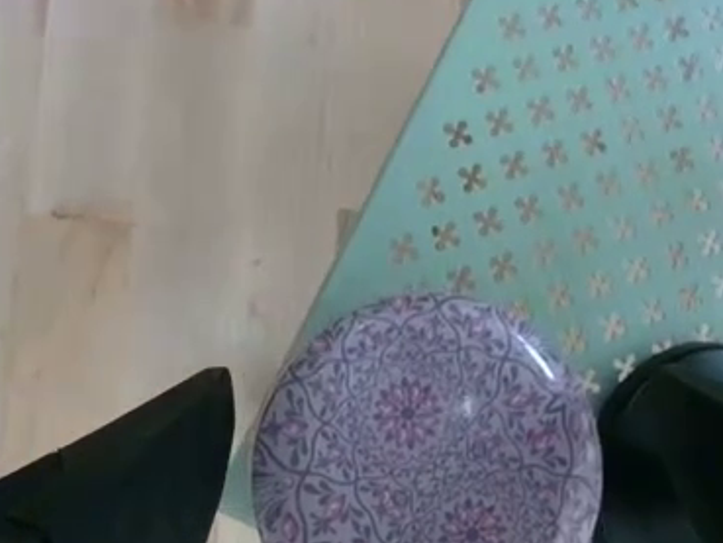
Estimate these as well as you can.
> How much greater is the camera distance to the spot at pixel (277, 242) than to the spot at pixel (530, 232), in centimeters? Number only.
13.1
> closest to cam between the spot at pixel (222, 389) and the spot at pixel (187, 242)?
spot at pixel (222, 389)
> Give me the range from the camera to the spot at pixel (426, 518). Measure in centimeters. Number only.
10.4
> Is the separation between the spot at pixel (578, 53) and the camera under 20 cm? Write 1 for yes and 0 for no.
1
